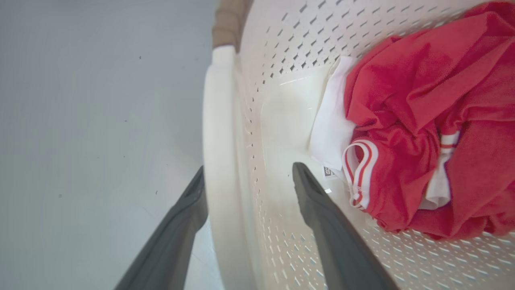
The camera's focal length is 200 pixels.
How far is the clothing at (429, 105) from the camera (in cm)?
17.5
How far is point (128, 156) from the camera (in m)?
0.216
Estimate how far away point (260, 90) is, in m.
0.198
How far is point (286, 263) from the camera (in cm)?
16.6
